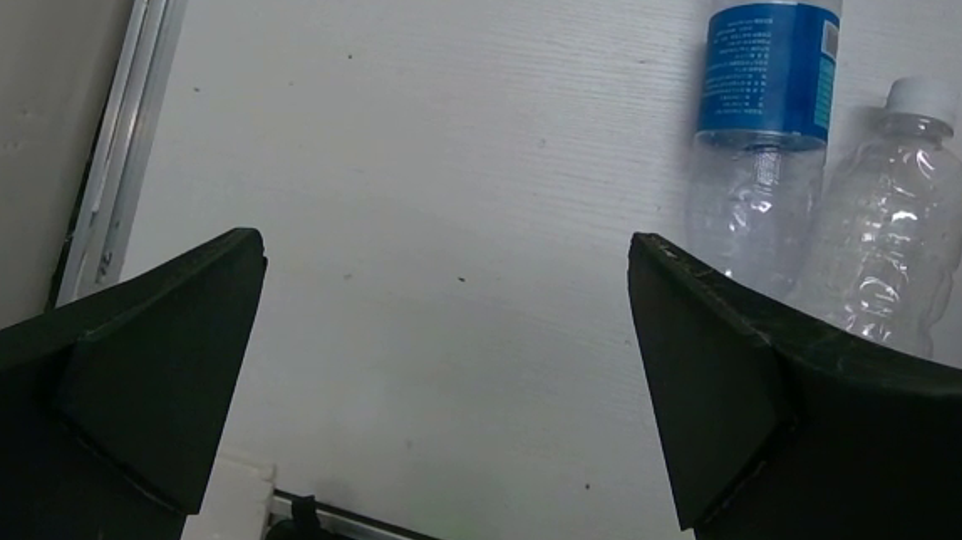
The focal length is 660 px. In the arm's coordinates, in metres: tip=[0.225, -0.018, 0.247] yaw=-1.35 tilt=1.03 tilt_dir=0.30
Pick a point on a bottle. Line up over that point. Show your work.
Bottle: at (773, 27)
Where the gripper would land: (516, 258)
Gap right in the picture ~ 0.131 m
Gap up in the picture ~ 0.109 m
Picture right, in the arm's axes = (cos(yaw), sin(yaw)) = (cos(-1.35), sin(-1.35)) = (0.219, -0.976)
Picture up, in the arm's axes = (-sin(yaw), cos(yaw)) = (0.976, 0.219)
Move = gap right * picture right + gap up * picture up = 0.131 * (0.219, -0.976) + 0.109 * (0.976, 0.219) = (0.135, -0.104) m
Goal = tip + move = (0.225, -0.018) + (0.135, -0.104) = (0.360, -0.122) m
Length of the move = sqrt(0.135**2 + (-0.104)**2) = 0.170 m
Lined up already (within 0.02 m)? 0.170 >= 0.02, so no
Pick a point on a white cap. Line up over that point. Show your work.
White cap: at (930, 98)
Where the gripper would land: (516, 258)
Gap right in the picture ~ 0.207 m
Gap up in the picture ~ 0.076 m
Picture right, in the arm's axes = (cos(yaw), sin(yaw)) = (cos(-1.35), sin(-1.35)) = (0.219, -0.976)
Picture up, in the arm's axes = (-sin(yaw), cos(yaw)) = (0.976, 0.219)
Move = gap right * picture right + gap up * picture up = 0.207 * (0.219, -0.976) + 0.076 * (0.976, 0.219) = (0.120, -0.185) m
Goal = tip + move = (0.225, -0.018) + (0.120, -0.185) = (0.345, -0.203) m
Length of the move = sqrt(0.120**2 + (-0.185)**2) = 0.221 m
Lined up already (within 0.02 m)? 0.221 >= 0.02, so no
